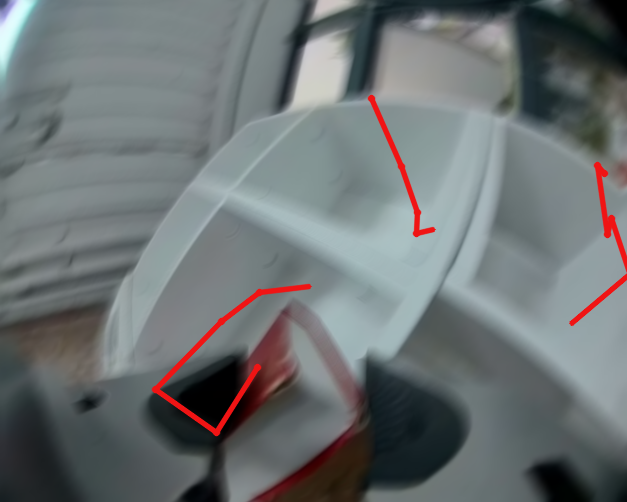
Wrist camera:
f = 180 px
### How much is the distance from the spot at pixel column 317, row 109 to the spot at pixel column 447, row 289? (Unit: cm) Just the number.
44.2

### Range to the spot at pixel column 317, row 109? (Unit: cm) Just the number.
36.0

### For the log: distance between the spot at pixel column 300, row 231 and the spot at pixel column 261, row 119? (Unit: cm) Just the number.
54.1

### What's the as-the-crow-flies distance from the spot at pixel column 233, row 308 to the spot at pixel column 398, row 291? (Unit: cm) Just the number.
40.9

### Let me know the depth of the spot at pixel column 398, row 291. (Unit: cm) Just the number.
12.0

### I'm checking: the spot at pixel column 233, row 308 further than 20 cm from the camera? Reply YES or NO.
YES.

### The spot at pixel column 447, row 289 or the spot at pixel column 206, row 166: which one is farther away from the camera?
spot at pixel column 206, row 166

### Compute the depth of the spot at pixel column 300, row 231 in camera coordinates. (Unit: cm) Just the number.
18.5

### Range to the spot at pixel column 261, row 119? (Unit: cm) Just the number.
50.0

